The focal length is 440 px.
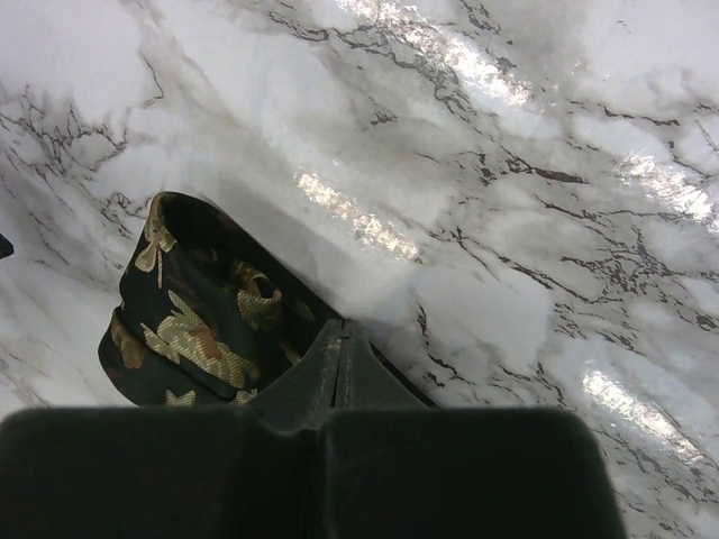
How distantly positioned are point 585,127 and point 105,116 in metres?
0.168

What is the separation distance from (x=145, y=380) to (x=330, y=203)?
85 millimetres

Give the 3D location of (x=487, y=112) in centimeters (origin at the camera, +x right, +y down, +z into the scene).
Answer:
(3.4, -4.4, 12.0)

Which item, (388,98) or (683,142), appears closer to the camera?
(683,142)

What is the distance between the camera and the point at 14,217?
0.204 metres

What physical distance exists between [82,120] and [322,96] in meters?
0.106

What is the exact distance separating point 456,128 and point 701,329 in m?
0.085

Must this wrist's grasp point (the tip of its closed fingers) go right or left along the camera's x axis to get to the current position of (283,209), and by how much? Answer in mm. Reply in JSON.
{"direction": "left", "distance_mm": 21}

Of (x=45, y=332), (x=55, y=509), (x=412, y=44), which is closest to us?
(x=55, y=509)

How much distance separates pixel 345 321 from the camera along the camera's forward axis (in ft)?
0.493

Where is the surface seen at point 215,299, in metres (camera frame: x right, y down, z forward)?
(-0.044, 0.008, 0.131)

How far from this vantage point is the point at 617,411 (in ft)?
0.423

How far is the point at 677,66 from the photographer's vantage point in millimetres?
103

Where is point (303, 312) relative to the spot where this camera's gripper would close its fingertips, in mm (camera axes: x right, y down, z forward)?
(-14, -5, 4)

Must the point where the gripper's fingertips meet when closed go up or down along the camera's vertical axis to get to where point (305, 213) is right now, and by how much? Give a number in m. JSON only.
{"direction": "up", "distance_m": 0.039}

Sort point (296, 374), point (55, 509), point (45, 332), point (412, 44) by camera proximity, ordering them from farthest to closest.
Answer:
point (45, 332), point (412, 44), point (296, 374), point (55, 509)

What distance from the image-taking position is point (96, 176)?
0.179 meters

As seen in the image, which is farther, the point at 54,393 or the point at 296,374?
the point at 54,393

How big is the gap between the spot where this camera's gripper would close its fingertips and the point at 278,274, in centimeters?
3.1

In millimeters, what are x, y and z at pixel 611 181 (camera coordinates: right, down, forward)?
(65, -24, 114)

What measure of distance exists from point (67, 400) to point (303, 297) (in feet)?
0.535

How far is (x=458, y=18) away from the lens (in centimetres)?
11.7

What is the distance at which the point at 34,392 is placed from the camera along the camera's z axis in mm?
238

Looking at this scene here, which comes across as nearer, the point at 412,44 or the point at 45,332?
the point at 412,44

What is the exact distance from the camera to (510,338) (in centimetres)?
13.5

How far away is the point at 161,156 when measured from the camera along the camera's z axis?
164 mm

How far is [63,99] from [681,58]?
208 millimetres
